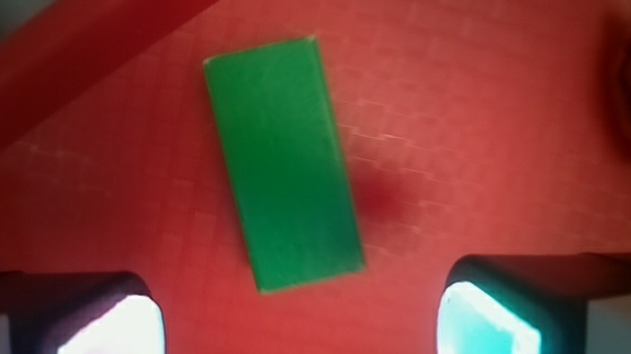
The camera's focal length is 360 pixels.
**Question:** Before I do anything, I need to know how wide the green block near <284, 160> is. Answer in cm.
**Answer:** It measures about 2.8 centimeters.

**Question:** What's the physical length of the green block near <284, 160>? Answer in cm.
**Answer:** Roughly 6.1 centimeters.

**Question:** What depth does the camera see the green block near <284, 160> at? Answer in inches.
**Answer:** Roughly 3.5 inches.

